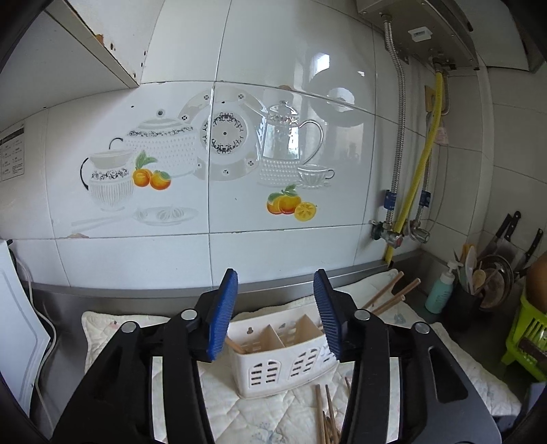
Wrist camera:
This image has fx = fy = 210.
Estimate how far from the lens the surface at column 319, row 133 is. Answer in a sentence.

Measured from the camera, the surface at column 319, row 133 is 35.3 cm away.

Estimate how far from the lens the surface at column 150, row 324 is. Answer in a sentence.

Measured from the camera, the surface at column 150, row 324 is 30.7 cm away.

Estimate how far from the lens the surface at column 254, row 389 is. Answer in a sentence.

Measured from the camera, the surface at column 254, row 389 is 24.2 cm away.

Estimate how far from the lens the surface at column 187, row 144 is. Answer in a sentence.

Measured from the camera, the surface at column 187, row 144 is 28.5 cm away.

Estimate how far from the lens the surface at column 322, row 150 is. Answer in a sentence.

Measured from the camera, the surface at column 322, row 150 is 36.5 cm away.

